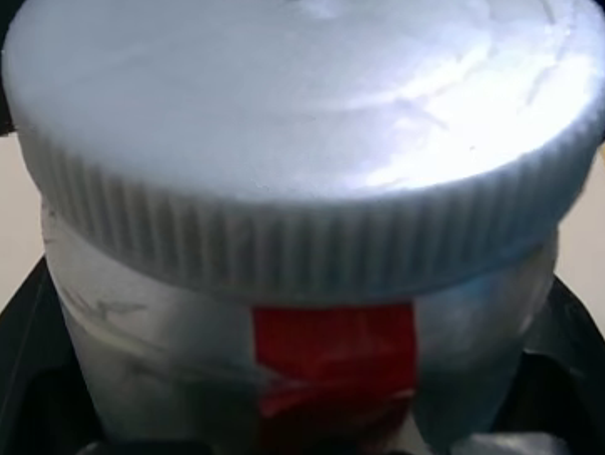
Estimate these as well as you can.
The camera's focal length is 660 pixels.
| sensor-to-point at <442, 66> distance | 6.3 centimetres. |
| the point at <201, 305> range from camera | 6.1 centimetres. |
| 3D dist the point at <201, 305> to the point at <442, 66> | 3.2 centimetres. |
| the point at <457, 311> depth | 6.3 centimetres. |
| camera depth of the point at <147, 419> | 7.2 centimetres. |
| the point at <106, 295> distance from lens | 6.4 centimetres. |
